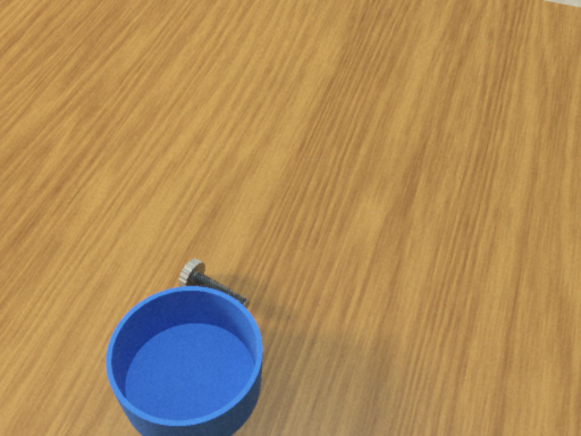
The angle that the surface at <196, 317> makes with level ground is 86 degrees.
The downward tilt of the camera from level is 51 degrees.
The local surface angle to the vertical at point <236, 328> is 4 degrees.
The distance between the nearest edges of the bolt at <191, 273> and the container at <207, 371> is 0.6cm.
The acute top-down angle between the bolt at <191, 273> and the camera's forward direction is 58 degrees.
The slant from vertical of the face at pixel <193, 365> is 90 degrees.
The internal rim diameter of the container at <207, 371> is 5.5cm.
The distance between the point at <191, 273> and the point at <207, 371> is 4.3cm.
